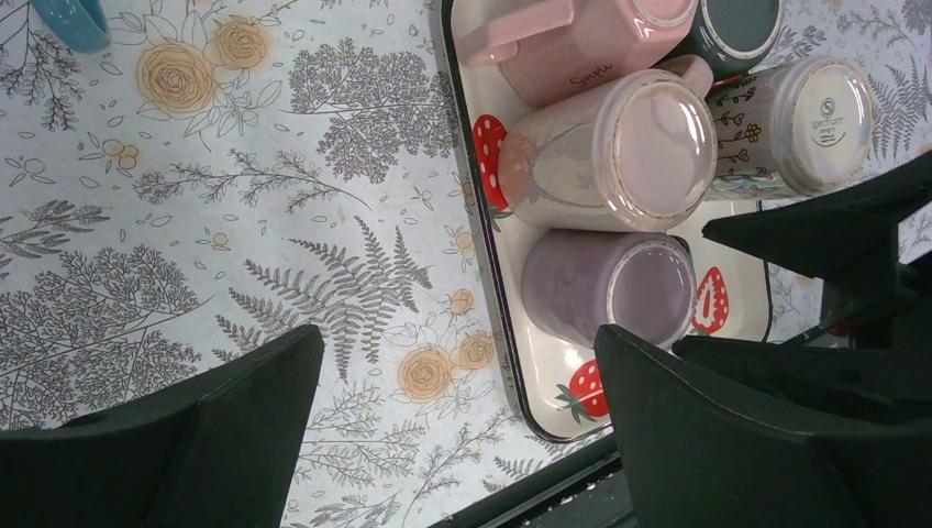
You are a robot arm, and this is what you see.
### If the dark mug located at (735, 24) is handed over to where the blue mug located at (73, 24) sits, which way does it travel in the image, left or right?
Left.

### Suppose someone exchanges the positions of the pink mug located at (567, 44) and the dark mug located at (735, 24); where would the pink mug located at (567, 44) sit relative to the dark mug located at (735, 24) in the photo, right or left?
Right.

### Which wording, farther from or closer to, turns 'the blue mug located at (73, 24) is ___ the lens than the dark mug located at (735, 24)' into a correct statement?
Closer to.

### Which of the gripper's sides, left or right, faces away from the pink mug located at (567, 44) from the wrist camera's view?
Left.

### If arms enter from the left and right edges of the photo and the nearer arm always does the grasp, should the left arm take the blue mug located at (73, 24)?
Yes.

